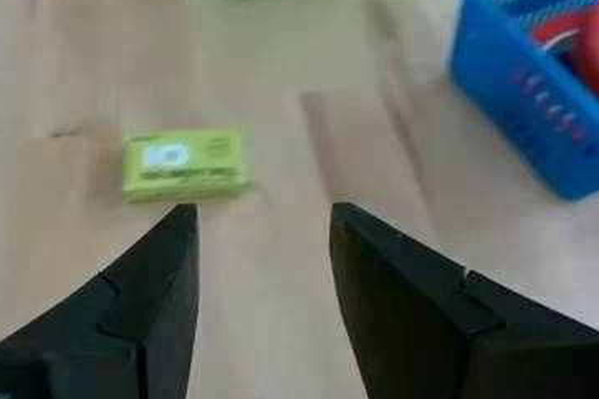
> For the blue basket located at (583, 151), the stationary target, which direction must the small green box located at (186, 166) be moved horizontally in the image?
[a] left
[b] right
b
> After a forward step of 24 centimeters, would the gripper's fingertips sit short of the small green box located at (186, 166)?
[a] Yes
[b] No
b
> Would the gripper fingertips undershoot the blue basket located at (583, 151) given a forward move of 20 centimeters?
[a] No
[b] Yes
a
